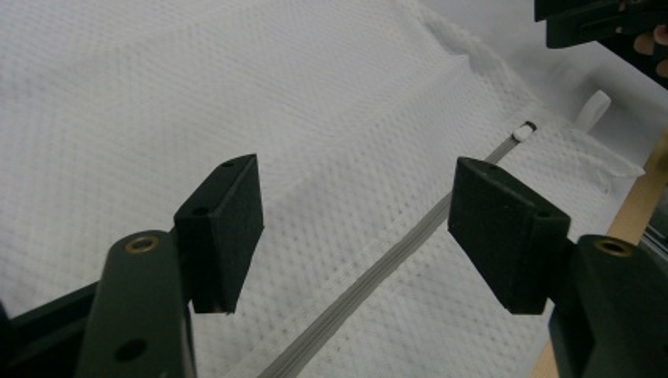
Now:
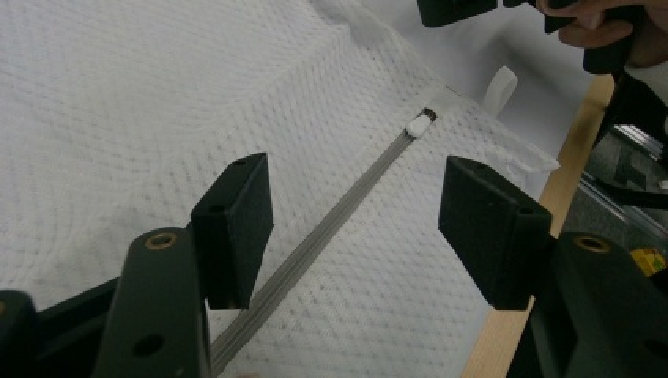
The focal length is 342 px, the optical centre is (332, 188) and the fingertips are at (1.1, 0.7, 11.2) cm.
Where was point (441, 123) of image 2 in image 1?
[540, 133]
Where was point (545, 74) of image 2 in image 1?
[632, 108]
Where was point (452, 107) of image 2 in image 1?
[549, 122]
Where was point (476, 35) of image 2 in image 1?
[573, 73]
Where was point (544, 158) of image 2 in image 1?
[630, 165]
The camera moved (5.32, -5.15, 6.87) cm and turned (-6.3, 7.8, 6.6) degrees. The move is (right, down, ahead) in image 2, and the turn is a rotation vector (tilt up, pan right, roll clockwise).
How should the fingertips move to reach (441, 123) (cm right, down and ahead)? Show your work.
In image 1: (540, 133)
Lens distortion: small
With the camera's turn undone = (540, 133) rotated by (6.3, -7.8, -6.6) degrees = (476, 79)
Shift in y = 79 - 123 = -44 px
Pixels from centre = 79 - 188 = -109 px
Depth = (focal length * move down - pixels from centre * move ahead) / shift = (342 * (-5.15) - (-109) * 6.87) / (-44) = (-1761.3 - (-748.83)) / (-44) = -1012.47 / (-44) = 23.0 cm
Right of the camera = (x - centre x) * depth / focal length = (441 - 332) * 23.0 / 342 = 7.3 cm
Down from the camera = (y - centre y) * depth / focal length = (123 - 188) * 23.0 / 342 = -4.4 cm
From the fingertips = (right, down, depth) - fingertips = (7.3, -4.4, 23.0) - (1.1, 0.7, 11.2) = (6.2, -5.1, 11.8) cm
If I closed now, would that point be between the fingertips? no
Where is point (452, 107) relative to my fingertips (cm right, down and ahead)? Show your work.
In image 1: (549, 122)
Lens distortion: small
With the camera's turn undone = (549, 122) rotated by (6.3, -7.8, -6.6) degrees = (483, 67)
Shift in y = 67 - 107 = -40 px
Pixels from centre = 67 - 188 = -121 px
Depth = (focal length * move down - pixels from centre * move ahead) / shift = (342 * (-5.15) - (-121) * 6.87) / (-40) = (-1761.3 - (-831.27)) / (-40) = -930.03 / (-40) = 23.3 cm
Right of the camera = (x - centre x) * depth / focal length = (452 - 332) * 23.3 / 342 = 8.2 cm
Down from the camera = (y - centre y) * depth / focal length = (107 - 188) * 23.3 / 342 = -5.5 cm
From the fingertips = (right, down, depth) - fingertips = (8.2, -5.5, 23.3) - (1.1, 0.7, 11.2) = (7.1, -6.2, 12.1) cm
If I closed now, would that point be between the fingertips? no
